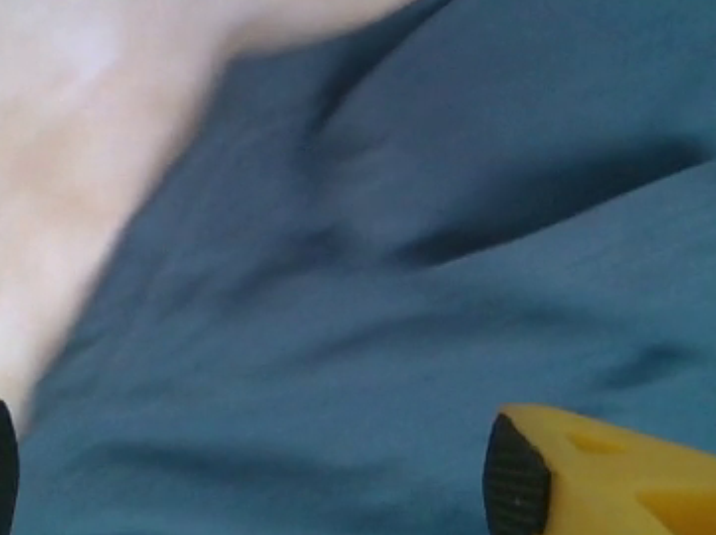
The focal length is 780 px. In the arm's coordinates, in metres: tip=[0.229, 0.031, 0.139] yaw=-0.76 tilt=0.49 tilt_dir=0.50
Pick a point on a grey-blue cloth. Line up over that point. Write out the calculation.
Grey-blue cloth: at (586, 183)
Spot straight below the gripper: (173, 278)
Offset right in the picture ~ 0.130 m
Offset up in the picture ~ 0.029 m
Picture right, in the arm's axes = (cos(yaw), sin(yaw)) = (cos(-0.76), sin(-0.76)) = (0.725, -0.689)
Picture up, in the arm's axes = (-sin(yaw), cos(yaw)) = (0.689, 0.725)
Move = offset right * picture right + offset up * picture up = 0.130 * (0.725, -0.689) + 0.029 * (0.689, 0.725) = (0.114, -0.069) m
Goal = tip + move = (0.229, 0.031) + (0.114, -0.069) = (0.343, -0.038) m
Distance to move = sqrt(0.114**2 + (-0.069)**2) = 0.133 m
Lined up before the move (within 0.02 m)? 0.133 >= 0.02, so no
